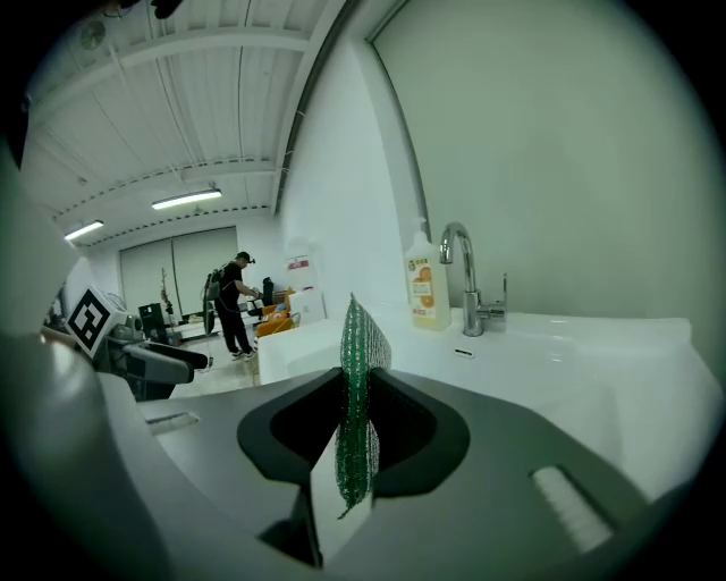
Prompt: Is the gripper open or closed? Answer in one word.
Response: Closed

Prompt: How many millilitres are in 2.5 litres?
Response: There are 2,500 millilitres in 2.5 litres.

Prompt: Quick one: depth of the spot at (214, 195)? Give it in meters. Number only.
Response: 1.986

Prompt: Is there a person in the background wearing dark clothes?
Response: Yes, there is.

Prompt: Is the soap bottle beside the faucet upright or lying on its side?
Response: The soap bottle is standing upright.

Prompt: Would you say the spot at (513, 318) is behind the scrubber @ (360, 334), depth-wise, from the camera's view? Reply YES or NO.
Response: YES

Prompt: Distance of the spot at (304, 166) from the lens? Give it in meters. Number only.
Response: 1.451

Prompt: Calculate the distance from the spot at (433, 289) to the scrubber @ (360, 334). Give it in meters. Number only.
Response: 0.350

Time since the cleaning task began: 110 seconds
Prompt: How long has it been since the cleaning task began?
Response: It has been 110 seconds since the cleaning task began.

